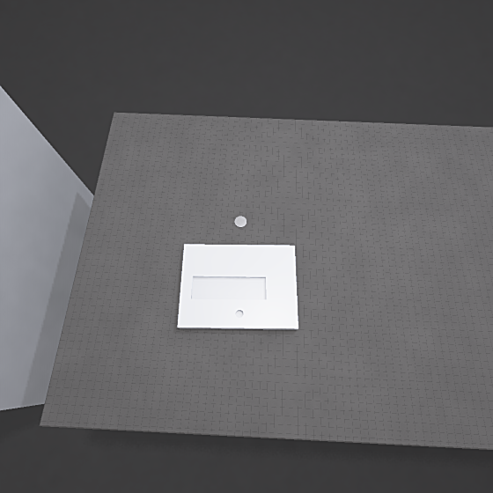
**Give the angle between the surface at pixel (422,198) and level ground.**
0 deg

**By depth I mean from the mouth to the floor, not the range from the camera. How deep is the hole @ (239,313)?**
1 centimetre

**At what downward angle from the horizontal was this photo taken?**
69 deg

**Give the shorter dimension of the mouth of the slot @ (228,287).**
4 centimetres

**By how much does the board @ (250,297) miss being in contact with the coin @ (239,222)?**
4 centimetres

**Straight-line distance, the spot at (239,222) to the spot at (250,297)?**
15 centimetres

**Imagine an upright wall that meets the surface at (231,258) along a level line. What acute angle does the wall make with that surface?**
90 deg

